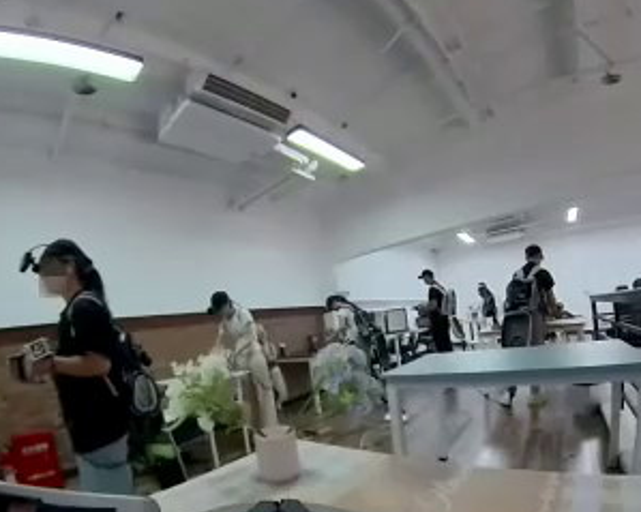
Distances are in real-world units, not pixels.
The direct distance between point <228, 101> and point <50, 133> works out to 1.66 m.
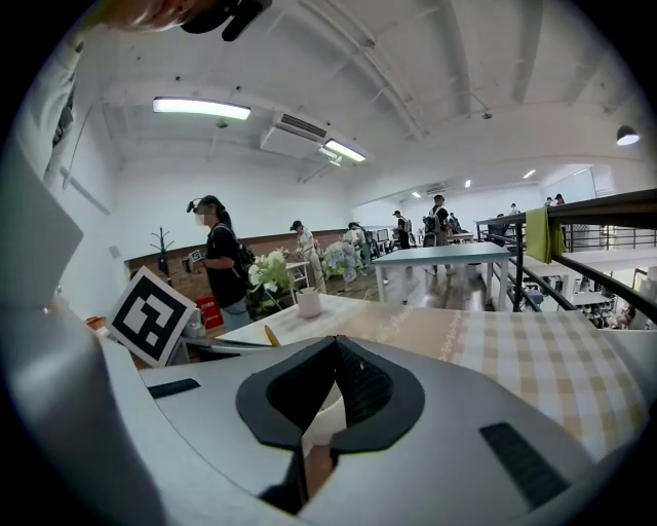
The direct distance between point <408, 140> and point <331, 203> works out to 2.69 m.
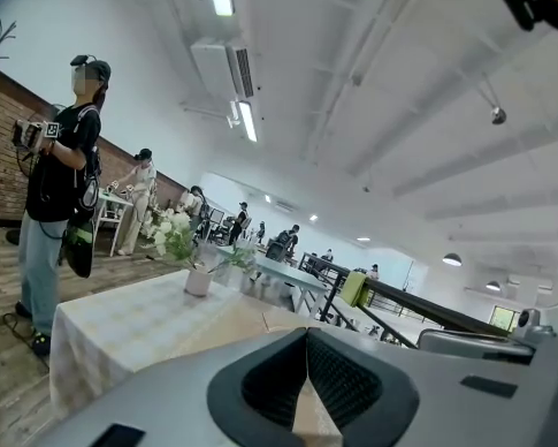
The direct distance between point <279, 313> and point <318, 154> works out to 4.07 m.
